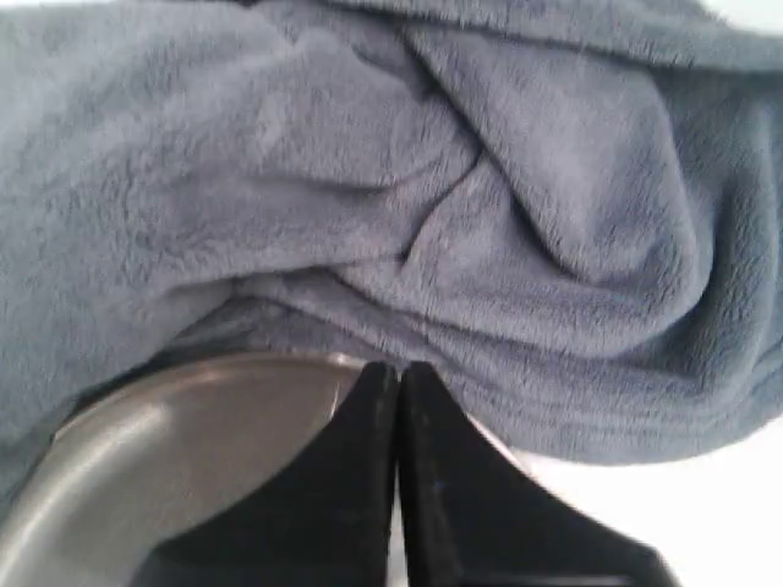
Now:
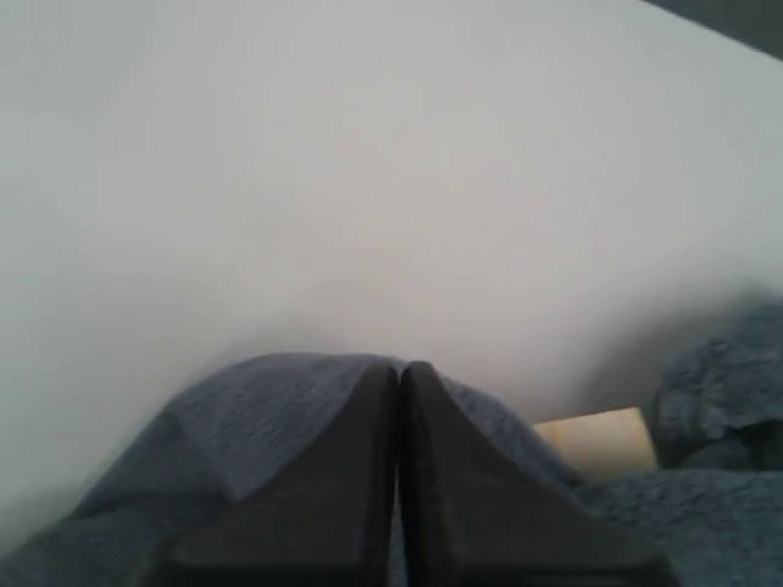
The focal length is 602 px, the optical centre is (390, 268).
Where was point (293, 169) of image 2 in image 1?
out of view
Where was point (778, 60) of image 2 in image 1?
out of view
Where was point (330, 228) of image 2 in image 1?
out of view
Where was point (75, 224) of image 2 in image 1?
out of view
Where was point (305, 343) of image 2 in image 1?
out of view
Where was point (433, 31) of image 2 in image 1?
out of view
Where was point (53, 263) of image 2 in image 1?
out of view
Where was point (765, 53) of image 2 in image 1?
out of view
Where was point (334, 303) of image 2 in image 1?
out of view
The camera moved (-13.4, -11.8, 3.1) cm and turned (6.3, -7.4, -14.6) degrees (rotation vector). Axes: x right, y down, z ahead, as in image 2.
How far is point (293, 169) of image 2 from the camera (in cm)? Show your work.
Match in image 1: out of view, so can't triangulate
Depth ~ 31.1 cm
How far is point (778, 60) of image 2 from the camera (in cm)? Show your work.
Match in image 1: out of view, so can't triangulate
Depth ~ 29.5 cm
